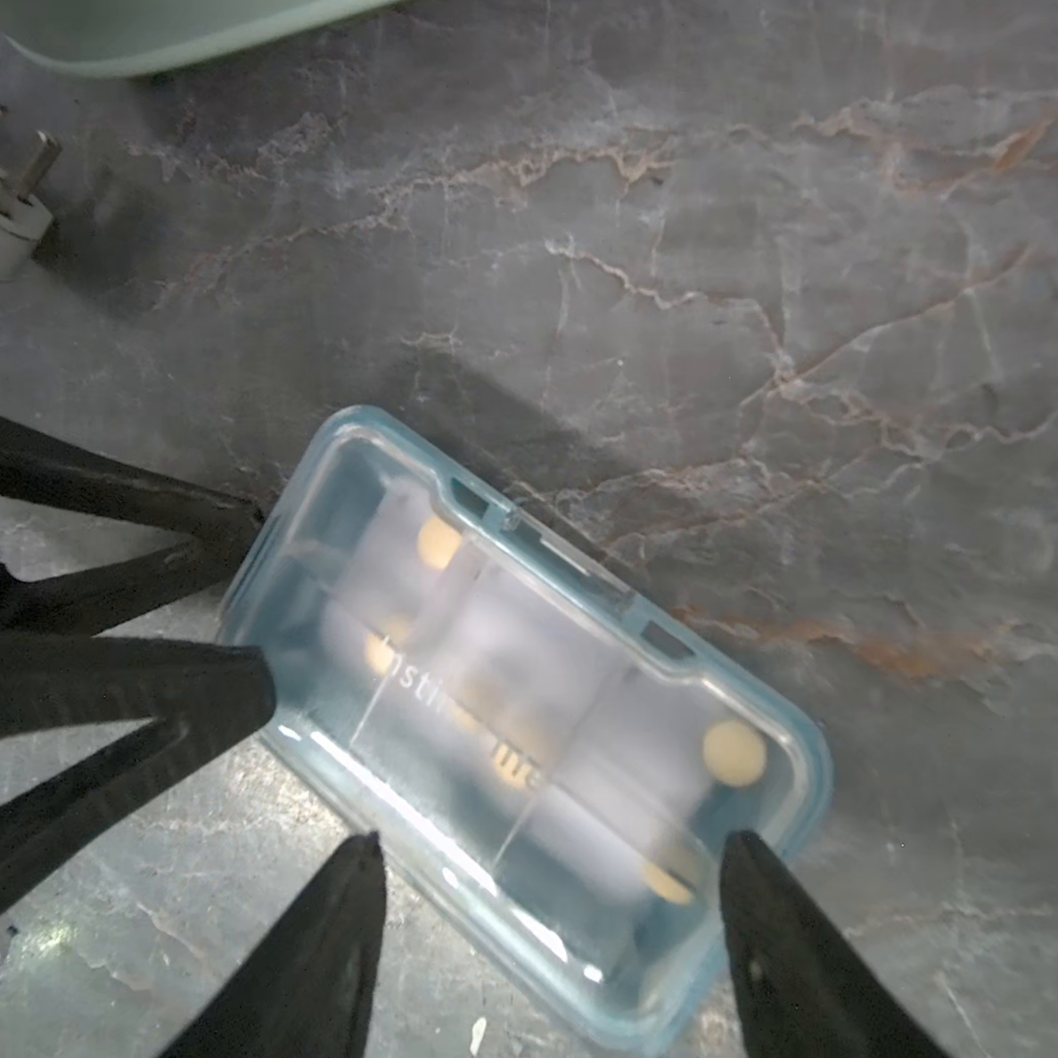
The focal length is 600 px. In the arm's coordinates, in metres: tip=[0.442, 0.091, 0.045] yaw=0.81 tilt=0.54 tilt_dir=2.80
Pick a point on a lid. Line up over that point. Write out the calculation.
Lid: pixel (509, 717)
Going straight down, the gripper lands at: (579, 804)
Offset right in the picture ≈ -0.015 m
Offset up in the picture ≈ 0.014 m
Picture right, in the arm's axes = (cos(yaw), sin(yaw)) = (cos(0.81), sin(0.81)) = (0.689, 0.724)
Picture up, in the arm's axes = (-sin(yaw), cos(yaw)) = (-0.724, 0.689)
Move = offset right * picture right + offset up * picture up = -0.015 * (0.689, 0.724) + 0.014 * (-0.724, 0.689) = (-0.020, -0.001) m
New position = tip + move = (0.442, 0.091) + (-0.020, -0.001) = (0.422, 0.090) m
Length of the move = sqrt((-0.020)^2 + (-0.001)^2) = 0.02002 m
Lined up before the move (within 0.02 m)? 0.02002 >= 0.02, so no
